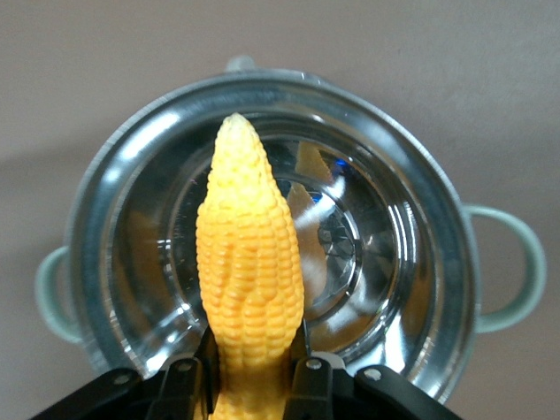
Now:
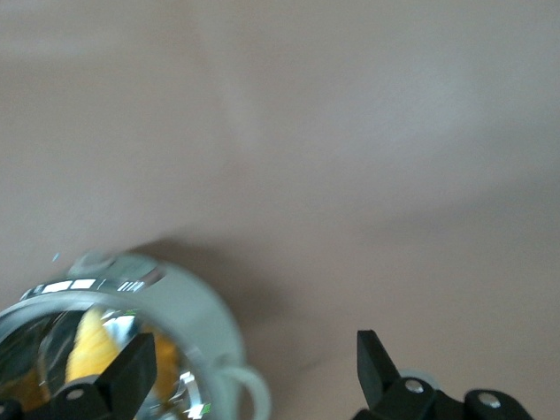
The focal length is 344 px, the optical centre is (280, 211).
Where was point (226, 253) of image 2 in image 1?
[400, 107]
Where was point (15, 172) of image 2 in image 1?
[130, 12]
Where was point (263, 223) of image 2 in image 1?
[455, 61]
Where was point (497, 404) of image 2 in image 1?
on the gripper
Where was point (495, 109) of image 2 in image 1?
out of view
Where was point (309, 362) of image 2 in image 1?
[512, 265]
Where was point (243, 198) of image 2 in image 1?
[428, 26]
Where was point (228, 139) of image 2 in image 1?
out of view
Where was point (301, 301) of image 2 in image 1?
[506, 176]
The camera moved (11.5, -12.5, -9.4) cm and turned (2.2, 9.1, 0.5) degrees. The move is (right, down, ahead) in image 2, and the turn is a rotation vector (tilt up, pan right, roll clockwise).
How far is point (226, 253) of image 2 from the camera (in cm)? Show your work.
Match in image 1: (400, 107)
Lens distortion: small
Corrected for the turn = (400, 107) rotated by (-2.2, -9.1, -0.5) degrees = (340, 124)
Parallax in y = 124 - 253 = -129 px
Pixels from centre = 124 - 211 = -87 px
Depth = (focal length · move down - pixels from centre · move ahead) / parallax = (344 · (-12.5) - (-87) · (-9.4)) / (-129) = (-4300 - 817.8) / (-129) = -5117.8 / (-129) = 39.7 cm
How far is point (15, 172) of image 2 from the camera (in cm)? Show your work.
Match in image 1: (130, 12)
Lens distortion: small
Corrected for the turn = (130, 12) rotated by (-2.2, -9.1, -0.5) degrees = (62, 14)
Parallax in y = 14 - 172 = -158 px
Pixels from centre = 14 - 211 = -197 px
Depth = (focal length · move down - pixels from centre · move ahead) / parallax = (344 · (-12.5) - (-197) · (-9.4)) / (-158) = (-4300 - 1851.8) / (-158) = -6151.8 / (-158) = 38.9 cm
